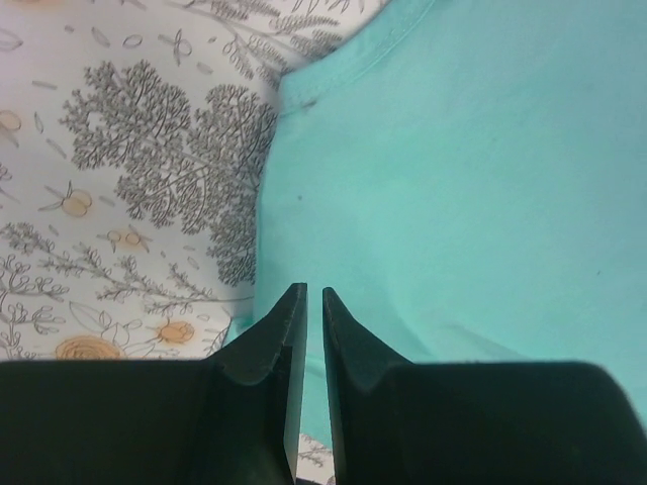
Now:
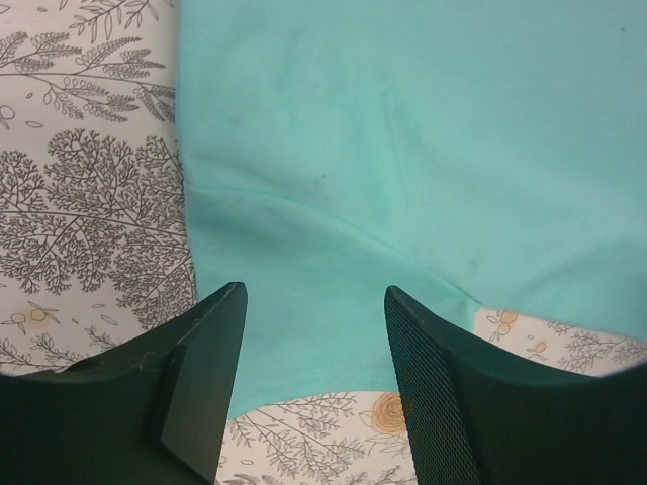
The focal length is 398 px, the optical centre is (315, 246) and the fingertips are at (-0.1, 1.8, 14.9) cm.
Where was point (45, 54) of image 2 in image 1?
[245, 5]
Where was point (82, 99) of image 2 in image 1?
[259, 60]
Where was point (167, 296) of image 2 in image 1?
[252, 259]
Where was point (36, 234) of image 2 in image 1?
[162, 169]
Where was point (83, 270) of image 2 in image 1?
[190, 213]
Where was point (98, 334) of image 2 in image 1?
[178, 272]
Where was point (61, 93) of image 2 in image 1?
[242, 48]
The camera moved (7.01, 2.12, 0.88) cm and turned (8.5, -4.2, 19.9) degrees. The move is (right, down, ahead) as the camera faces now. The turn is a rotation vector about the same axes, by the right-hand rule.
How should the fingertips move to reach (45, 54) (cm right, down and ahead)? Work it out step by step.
Same point in image 1: (245, 5)
Lens distortion: small
With the camera's turn undone = (245, 5) rotated by (-8.5, 4.2, -19.9) degrees = (216, 111)
Shift in x = 216 - 45 = 171 px
Pixels from centre = 216 - 315 = -99 px
Depth = (focal length * move right - pixels from centre * move ahead) / shift = (398 * 7.01 - (-99) * 0.88) / 171 = (2789.98 - (-87.12)) / 171 = 2877.1 / 171 = 16.8 cm
Right of the camera ≈ -11.6 cm
Down from the camera ≈ -8.2 cm
Offset = (right, down, depth) - fingertips = (-11.6, -8.2, 16.8) - (-0.1, 1.8, 14.9) = (-11.5, -10.0, 1.9) cm
Between the fingers? no
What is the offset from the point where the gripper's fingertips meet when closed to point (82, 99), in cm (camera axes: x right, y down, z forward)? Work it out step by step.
Same point in image 1: (259, 60)
Lens distortion: small
With the camera's turn undone = (259, 60) rotated by (-8.5, 4.2, -19.9) degrees = (244, 151)
Shift in x = 244 - 82 = 162 px
Pixels from centre = 244 - 315 = -71 px
Depth = (focal length * move right - pixels from centre * move ahead) / shift = (398 * 7.01 - (-71) * 0.88) / 162 = (2789.98 - (-62.48)) / 162 = 2852.46 / 162 = 17.6 cm
Right of the camera ≈ -10.5 cm
Down from the camera ≈ -6.6 cm
Offset = (right, down, depth) - fingertips = (-10.5, -6.6, 17.6) - (-0.1, 1.8, 14.9) = (-10.4, -8.4, 2.7) cm
Between the fingers? no
